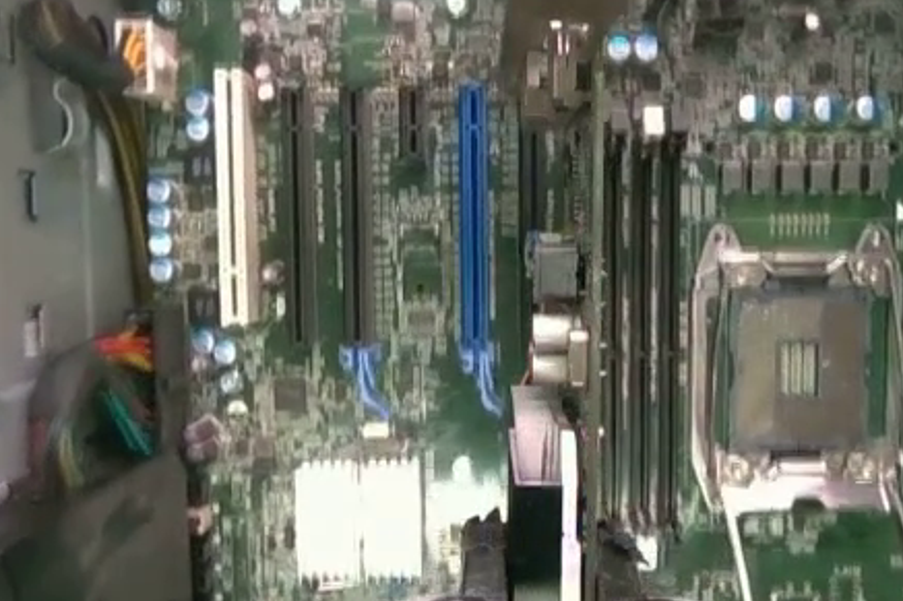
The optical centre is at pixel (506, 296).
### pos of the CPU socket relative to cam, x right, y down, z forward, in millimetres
(103, 23, 293)

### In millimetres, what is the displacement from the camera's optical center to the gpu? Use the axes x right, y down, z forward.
(5, 31, 132)

